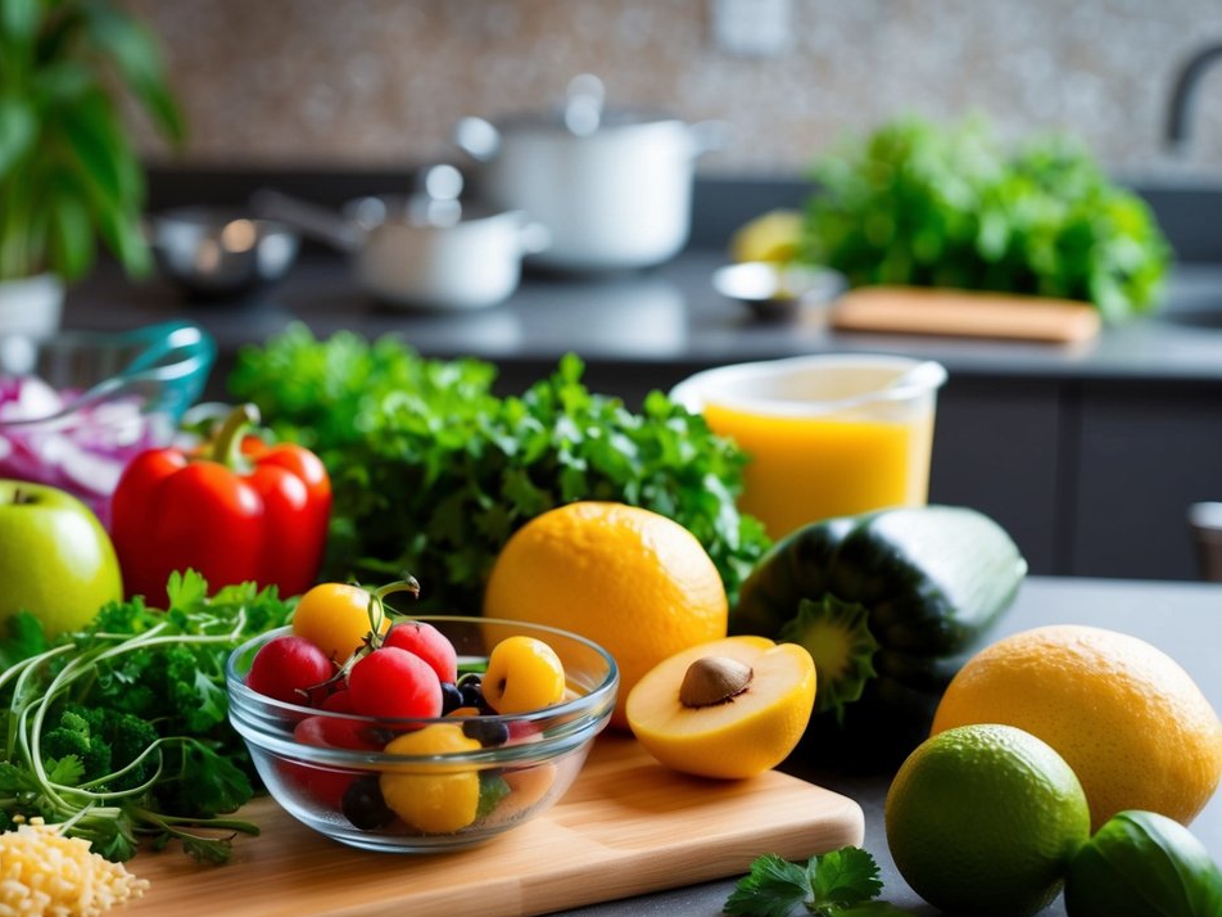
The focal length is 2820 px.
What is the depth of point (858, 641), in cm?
112.8
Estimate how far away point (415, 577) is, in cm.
120.2
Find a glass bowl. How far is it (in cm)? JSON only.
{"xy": [383, 773], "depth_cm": 98.8}
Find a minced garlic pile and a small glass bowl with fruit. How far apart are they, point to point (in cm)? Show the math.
Minced garlic pile: at (8, 882), depth ≈ 95.6 cm
Small glass bowl with fruit: at (415, 719), depth ≈ 98.1 cm
Difference in the image plane ≈ 14.7 cm
Depth difference = 98.1 − 95.6 = 2.5 cm
Straight-line distance = √(difference in the image plane² + depth difference²) = √(14.7² + 2.5²) = 14.9 cm
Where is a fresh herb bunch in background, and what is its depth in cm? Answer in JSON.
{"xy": [481, 456], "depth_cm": 122.2}
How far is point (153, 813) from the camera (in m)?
1.035
